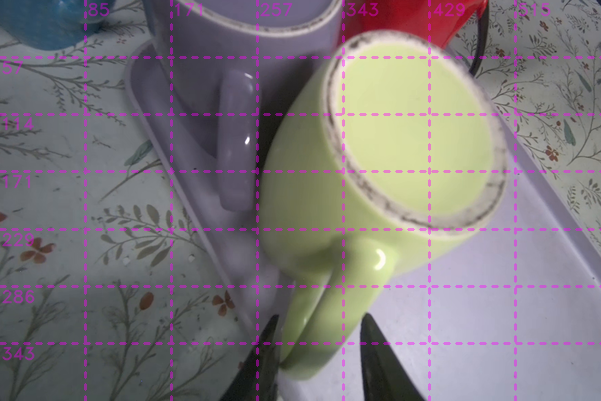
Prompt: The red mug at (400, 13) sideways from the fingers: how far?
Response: From here, 5.1 centimeters right.

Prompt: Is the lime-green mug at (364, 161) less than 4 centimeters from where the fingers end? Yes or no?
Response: no

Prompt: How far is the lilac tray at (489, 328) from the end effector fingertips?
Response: 14.8 centimeters from the fingertips.

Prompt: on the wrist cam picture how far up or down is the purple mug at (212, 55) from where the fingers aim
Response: Go 9.3 centimeters up.

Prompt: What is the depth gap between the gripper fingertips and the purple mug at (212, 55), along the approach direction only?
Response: Something like 3.0 centimeters.

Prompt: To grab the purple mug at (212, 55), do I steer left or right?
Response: From what I can see, left.

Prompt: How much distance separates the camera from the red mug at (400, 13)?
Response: It's roughly 13.9 centimeters from the lens.

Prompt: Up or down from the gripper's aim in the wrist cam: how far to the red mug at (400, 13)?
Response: 11.8 centimeters up relative to the gripper axis.

